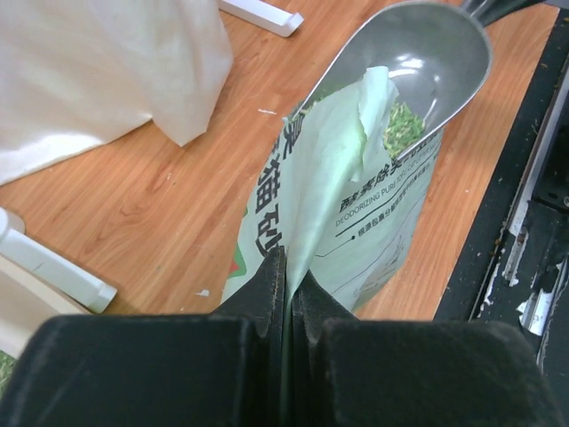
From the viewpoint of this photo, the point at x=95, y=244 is 411 mm away.
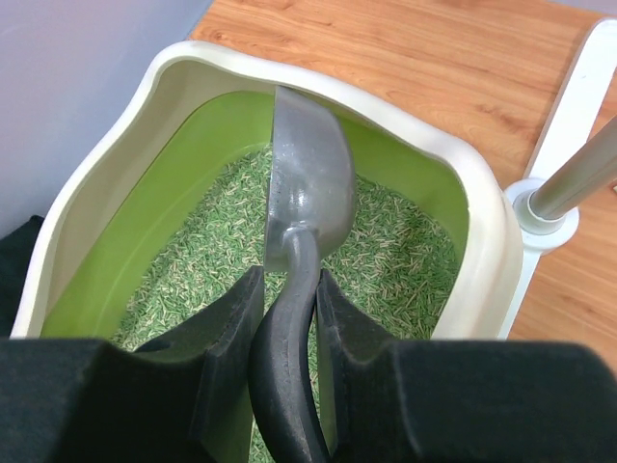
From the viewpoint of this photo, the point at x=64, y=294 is 281 mm away.
